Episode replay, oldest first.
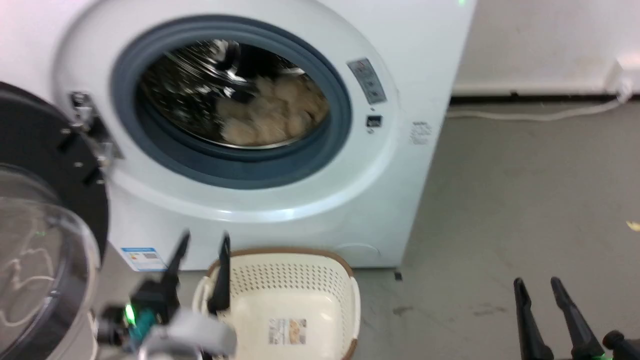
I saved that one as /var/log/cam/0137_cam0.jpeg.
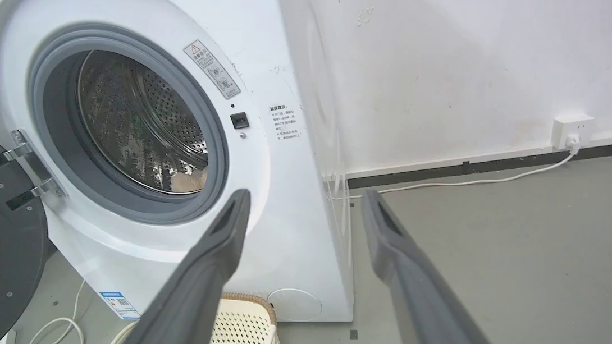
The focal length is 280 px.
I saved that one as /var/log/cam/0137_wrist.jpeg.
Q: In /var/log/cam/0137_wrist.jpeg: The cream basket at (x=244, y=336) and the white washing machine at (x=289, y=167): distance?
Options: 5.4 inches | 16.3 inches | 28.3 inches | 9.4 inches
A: 16.3 inches
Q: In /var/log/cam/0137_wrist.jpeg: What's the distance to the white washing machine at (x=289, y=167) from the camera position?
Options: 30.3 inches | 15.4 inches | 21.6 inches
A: 15.4 inches
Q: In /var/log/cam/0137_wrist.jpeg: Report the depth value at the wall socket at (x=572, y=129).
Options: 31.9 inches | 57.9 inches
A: 31.9 inches
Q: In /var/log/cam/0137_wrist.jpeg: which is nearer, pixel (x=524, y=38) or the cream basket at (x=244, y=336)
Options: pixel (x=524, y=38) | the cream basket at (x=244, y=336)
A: the cream basket at (x=244, y=336)
